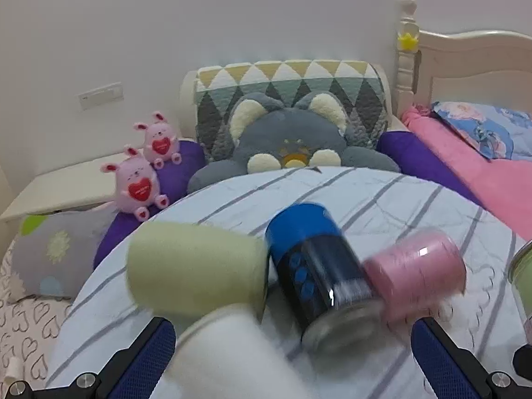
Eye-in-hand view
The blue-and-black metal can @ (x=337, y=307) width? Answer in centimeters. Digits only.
5.9
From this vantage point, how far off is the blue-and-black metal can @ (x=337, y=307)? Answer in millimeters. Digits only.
169
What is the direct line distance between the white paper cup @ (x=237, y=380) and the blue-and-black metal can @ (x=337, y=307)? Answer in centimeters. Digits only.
7.4
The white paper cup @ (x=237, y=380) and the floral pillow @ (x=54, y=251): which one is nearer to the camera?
white paper cup
